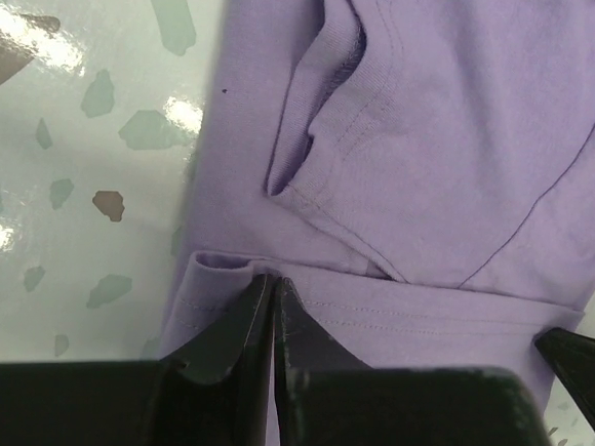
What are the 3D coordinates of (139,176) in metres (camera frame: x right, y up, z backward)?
(-0.051, 0.015, -0.129)

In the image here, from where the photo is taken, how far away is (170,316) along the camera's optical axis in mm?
142

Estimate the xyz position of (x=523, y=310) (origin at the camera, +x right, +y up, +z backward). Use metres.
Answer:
(0.121, -0.047, -0.213)

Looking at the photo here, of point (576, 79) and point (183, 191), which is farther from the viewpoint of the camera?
point (576, 79)

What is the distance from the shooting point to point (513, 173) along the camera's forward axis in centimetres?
18.4

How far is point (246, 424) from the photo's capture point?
6.2 cm

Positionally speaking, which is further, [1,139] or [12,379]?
[1,139]

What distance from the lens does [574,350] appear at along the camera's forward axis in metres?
0.209

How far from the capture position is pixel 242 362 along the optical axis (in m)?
0.074

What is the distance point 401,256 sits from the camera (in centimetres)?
17.4

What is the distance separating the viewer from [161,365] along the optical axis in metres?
0.035

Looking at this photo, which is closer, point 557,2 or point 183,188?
point 183,188

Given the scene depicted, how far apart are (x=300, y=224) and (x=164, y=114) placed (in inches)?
2.44

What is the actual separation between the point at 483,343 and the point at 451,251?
63mm

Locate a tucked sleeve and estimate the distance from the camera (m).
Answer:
(315, 123), 0.142 m

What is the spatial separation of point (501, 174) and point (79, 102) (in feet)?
0.559

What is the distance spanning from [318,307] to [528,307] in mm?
126

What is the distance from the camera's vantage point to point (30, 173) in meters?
0.117
